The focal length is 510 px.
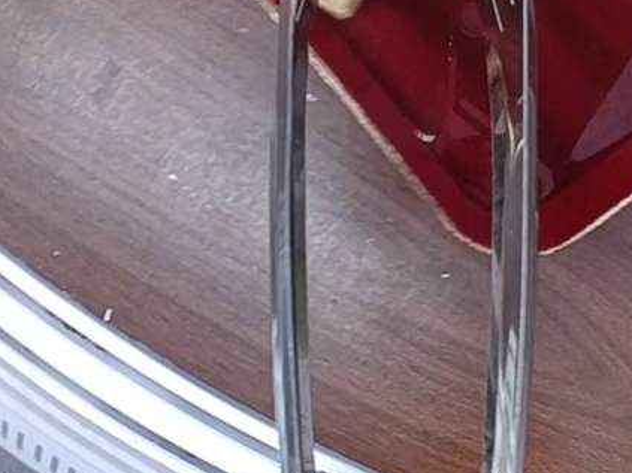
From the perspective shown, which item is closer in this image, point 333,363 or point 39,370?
point 333,363

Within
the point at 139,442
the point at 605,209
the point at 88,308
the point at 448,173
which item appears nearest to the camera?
the point at 605,209

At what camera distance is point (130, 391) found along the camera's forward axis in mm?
209

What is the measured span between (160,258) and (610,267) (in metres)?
0.163

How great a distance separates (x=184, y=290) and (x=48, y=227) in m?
0.064

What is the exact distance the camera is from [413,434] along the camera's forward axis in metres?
0.194

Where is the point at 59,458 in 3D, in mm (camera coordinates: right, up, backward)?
(-142, -117, -233)

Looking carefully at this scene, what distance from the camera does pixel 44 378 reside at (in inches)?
8.49

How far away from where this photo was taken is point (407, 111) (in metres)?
0.150

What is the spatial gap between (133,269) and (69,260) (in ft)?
0.102

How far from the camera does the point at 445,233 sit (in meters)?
0.163

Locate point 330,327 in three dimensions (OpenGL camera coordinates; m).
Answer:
(0.005, -0.033, -0.182)

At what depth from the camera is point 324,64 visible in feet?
0.434

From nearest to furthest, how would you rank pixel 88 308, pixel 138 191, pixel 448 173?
1. pixel 448 173
2. pixel 138 191
3. pixel 88 308

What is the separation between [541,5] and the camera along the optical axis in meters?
0.132

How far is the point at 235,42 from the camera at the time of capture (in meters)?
0.153

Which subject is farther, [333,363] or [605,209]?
[333,363]

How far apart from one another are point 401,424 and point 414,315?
0.051 meters

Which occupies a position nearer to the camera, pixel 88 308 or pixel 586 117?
pixel 586 117

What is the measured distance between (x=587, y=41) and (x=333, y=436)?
177 millimetres

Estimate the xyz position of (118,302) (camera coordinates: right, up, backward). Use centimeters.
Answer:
(-8.0, -2.6, -19.4)

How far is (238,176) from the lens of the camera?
0.551ft

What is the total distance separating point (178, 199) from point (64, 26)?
0.256 ft
